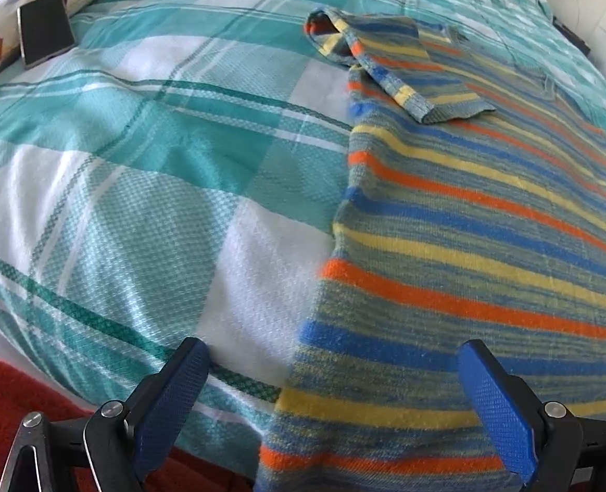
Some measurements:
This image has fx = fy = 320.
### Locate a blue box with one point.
No blue box in this image

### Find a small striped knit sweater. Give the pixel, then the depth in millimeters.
(482, 229), 180 mm

